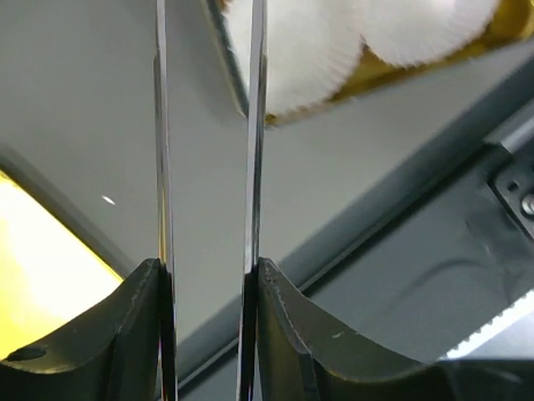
| fingertips → the gold tin at (521,16) | 24 cm |
